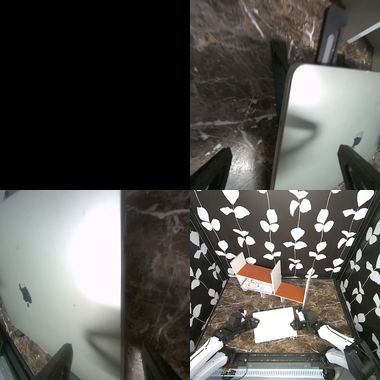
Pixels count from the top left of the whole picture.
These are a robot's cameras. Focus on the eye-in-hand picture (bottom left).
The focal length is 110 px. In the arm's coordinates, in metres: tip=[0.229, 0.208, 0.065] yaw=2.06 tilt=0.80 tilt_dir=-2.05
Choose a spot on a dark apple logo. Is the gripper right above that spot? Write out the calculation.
Dark apple logo: at (25, 293)
Where the gripper would land: (109, 346)
Gap right in the picture ≈ -0.133 m
Gap up in the picture ≈ 0.052 m
Picture right, in the arm's axes = (cos(yaw), sin(yaw)) = (cos(2.06), sin(2.06)) = (-0.470, 0.883)
Picture up, in the arm's axes = (-sin(yaw), cos(yaw)) = (-0.883, -0.470)
Move = gap right · picture right + gap up · picture up = -0.133 · (-0.470, 0.883) + 0.052 · (-0.883, -0.470) = (0.017, -0.142) m
New position = tip + move = (0.229, 0.208) + (0.017, -0.142) = (0.246, 0.066) m
Length of the move = √(0.017² + (-0.142)²) = 0.143 m
Lined up (within 0.02 m)? 0.143 ≥ 0.02, so no
